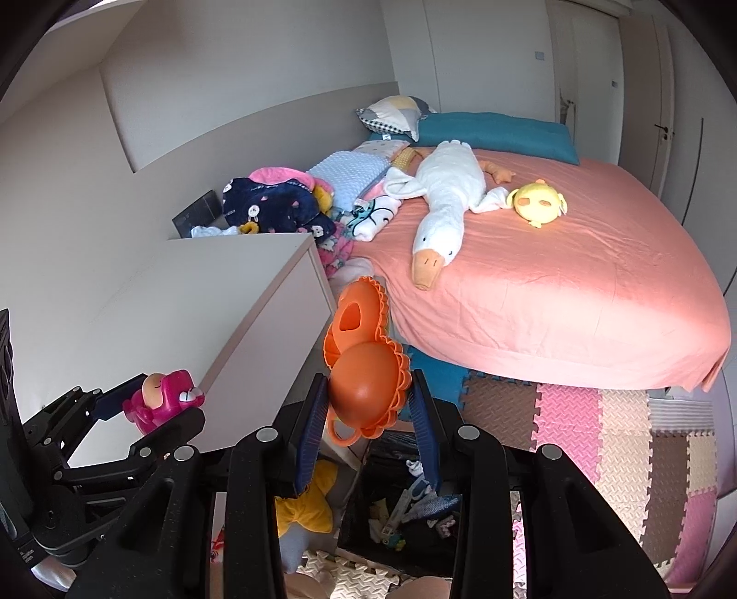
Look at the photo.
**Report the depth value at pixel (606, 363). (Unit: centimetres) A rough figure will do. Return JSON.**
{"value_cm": 69}

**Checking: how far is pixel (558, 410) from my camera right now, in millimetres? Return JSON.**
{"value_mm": 814}

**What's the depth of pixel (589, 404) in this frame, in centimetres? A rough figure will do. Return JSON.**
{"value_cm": 78}

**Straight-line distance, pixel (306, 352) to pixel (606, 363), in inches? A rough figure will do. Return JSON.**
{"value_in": 37}

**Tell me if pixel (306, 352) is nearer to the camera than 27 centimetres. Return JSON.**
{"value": false}

